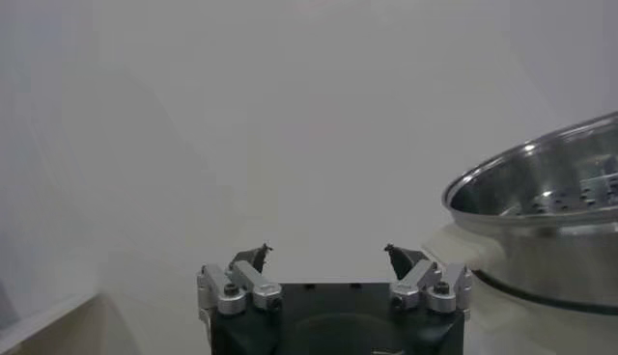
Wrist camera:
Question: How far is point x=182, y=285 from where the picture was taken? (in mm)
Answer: 631

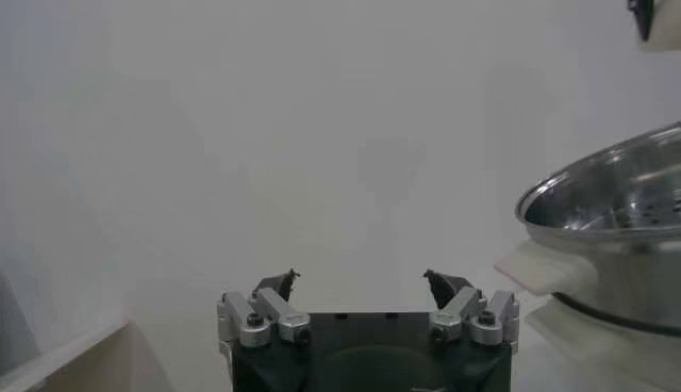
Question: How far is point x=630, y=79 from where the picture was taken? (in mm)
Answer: 574

